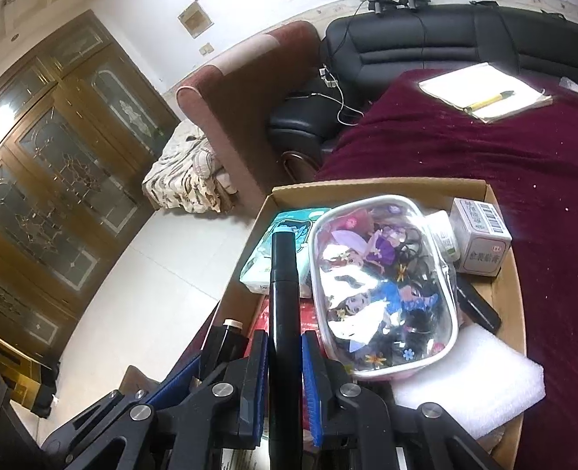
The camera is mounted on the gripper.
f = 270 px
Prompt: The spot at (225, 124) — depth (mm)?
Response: Somewhere near 1096mm.

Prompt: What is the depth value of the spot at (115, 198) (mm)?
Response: Roughly 2441mm.

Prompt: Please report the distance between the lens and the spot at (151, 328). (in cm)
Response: Close to 155.5cm.

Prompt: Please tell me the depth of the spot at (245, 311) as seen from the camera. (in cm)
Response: That's 21.6cm.

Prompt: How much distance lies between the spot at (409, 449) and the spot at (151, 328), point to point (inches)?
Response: It's about 73.5in.

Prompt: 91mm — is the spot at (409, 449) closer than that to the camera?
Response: yes

